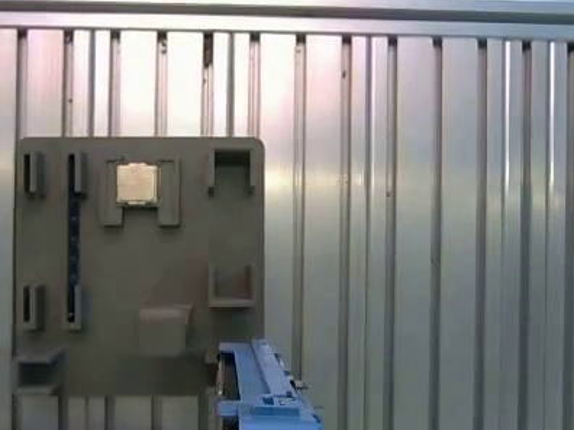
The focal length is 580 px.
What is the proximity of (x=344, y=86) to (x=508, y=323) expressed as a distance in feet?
0.825

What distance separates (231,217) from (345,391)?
0.179 m

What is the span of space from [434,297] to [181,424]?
0.244 meters

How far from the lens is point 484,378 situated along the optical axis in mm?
506

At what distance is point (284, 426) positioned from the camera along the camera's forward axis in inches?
4.71

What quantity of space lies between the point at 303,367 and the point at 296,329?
3.3cm

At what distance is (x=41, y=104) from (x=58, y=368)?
22.4cm

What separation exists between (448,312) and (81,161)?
0.336m

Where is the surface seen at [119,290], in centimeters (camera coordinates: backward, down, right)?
(-46.7, 6.3, -14.0)

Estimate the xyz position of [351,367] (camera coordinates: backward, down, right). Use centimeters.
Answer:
(-49.2, 13.1, 5.5)

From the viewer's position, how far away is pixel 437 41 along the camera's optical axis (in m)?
0.530

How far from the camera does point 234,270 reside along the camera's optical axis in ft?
1.565

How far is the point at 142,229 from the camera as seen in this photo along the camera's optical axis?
1.550ft

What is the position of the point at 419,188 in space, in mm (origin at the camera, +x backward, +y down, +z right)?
(-514, -22, 114)

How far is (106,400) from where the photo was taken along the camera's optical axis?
465mm

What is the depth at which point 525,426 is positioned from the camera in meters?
0.508

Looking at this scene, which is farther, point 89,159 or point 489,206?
point 489,206

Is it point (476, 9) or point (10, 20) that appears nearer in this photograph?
point (10, 20)

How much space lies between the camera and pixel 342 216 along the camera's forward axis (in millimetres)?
507

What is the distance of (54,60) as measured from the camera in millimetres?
485
